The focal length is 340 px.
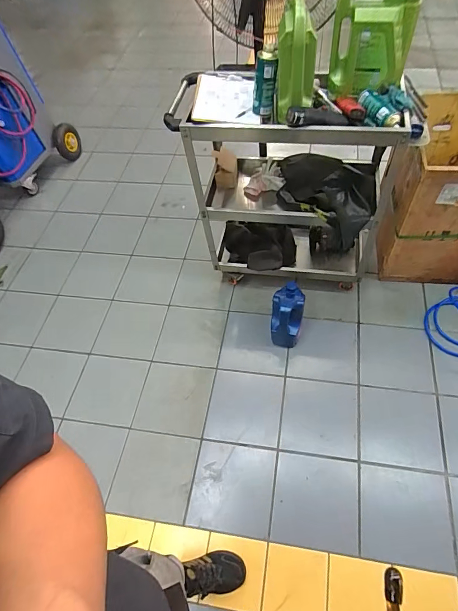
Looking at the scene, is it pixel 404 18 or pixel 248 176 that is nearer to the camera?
pixel 404 18

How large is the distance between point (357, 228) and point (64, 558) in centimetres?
136.5

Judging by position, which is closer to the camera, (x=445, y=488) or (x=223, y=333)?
(x=445, y=488)

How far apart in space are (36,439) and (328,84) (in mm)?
1315

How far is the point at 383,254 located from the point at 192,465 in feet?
4.126

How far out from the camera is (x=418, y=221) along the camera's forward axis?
1.406m

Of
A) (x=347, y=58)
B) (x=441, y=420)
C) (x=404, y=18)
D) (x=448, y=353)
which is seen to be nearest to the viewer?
(x=404, y=18)

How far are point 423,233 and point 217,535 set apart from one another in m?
1.462

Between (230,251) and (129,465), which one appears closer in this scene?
(129,465)

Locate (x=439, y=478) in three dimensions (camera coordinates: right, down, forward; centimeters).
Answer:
(81.0, 66.8, 123.1)

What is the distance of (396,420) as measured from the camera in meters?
1.357

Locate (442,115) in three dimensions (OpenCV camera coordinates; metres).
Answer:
(0.948, -0.834, 1.521)

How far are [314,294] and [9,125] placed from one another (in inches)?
78.18

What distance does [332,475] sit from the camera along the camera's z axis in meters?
1.267

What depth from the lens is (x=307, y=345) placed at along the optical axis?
1582 millimetres

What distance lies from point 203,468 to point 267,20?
1.815 m

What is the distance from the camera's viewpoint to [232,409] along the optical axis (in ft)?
4.787

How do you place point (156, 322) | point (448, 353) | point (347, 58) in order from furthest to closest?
point (156, 322) → point (448, 353) → point (347, 58)

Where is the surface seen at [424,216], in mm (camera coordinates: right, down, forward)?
(805, -360, 1384)

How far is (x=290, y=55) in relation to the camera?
99.6cm

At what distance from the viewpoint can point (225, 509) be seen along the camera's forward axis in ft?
4.032

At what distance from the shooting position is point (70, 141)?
254.6 cm

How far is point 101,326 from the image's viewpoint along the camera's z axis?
1847 millimetres
